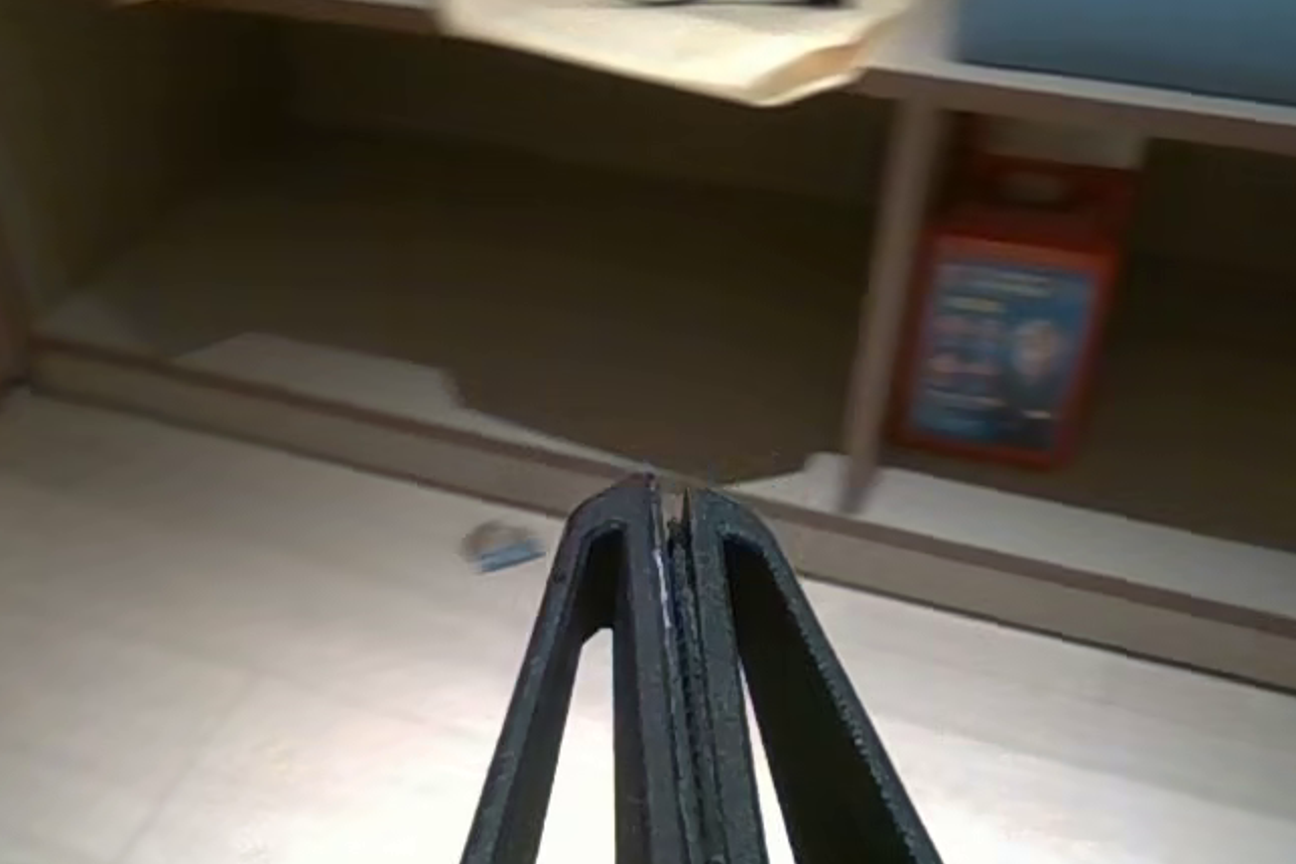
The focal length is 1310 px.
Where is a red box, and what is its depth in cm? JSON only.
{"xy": [1034, 222], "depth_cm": 94.3}
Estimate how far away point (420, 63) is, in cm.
140.2
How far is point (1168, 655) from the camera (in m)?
0.972
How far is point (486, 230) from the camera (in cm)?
129.4
